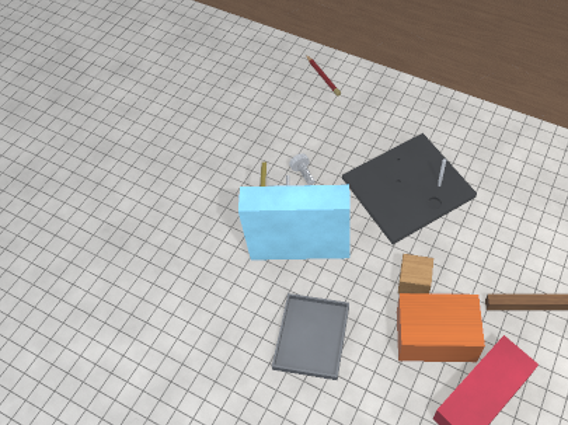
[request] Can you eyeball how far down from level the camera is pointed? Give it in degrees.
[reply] 58°.
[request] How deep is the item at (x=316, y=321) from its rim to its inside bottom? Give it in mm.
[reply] 10 millimeters.
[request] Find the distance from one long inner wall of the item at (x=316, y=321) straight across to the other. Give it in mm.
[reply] 75 millimeters.
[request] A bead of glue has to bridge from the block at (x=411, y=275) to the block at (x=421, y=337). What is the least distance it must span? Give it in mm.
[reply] 17 millimeters.
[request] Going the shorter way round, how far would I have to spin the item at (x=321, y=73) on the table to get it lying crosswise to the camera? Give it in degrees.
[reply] 61°.
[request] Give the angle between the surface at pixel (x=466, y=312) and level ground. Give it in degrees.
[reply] 0°.
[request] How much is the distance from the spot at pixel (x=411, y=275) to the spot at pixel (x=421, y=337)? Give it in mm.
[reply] 87 millimeters.
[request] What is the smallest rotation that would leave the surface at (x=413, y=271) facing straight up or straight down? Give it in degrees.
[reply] 0°.
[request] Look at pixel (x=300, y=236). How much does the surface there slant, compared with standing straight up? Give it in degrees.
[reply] 0°.
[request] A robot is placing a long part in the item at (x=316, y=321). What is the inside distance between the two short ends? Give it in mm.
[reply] 90 millimeters.
